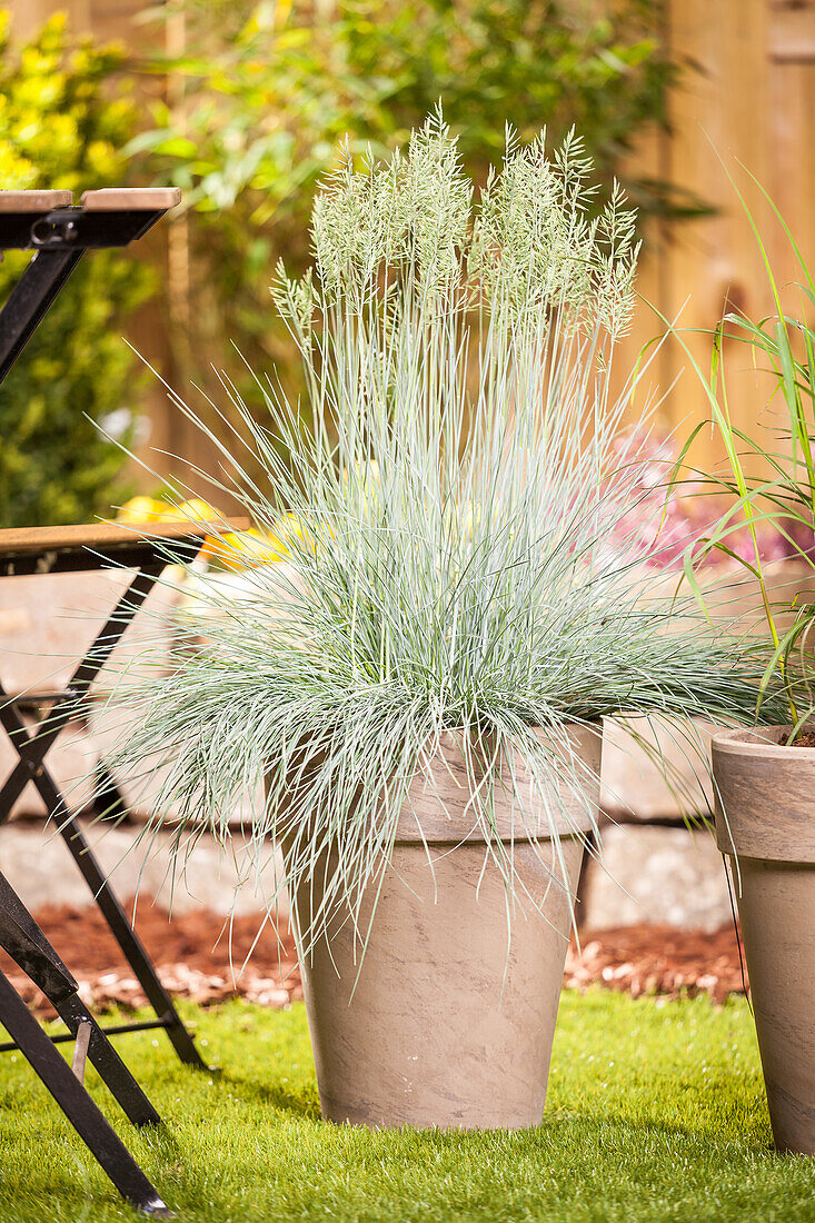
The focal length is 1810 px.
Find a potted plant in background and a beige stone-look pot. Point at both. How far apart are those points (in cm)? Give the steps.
Potted plant in background: at (436, 623), depth ≈ 136.0 cm
Beige stone-look pot: at (449, 966), depth ≈ 134.2 cm
Gap across the image ≈ 25.5 cm
Depth gap = 136.0 - 134.2 = 1.8 cm
Distance = sqrt(gap across the image^2 + depth gap^2) = sqrt(25.5^2 + 1.8^2) = 25.6 cm
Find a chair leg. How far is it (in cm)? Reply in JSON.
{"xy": [121, 925], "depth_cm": 148.4}
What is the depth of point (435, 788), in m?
1.324
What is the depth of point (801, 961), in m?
1.294
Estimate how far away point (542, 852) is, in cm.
135.7
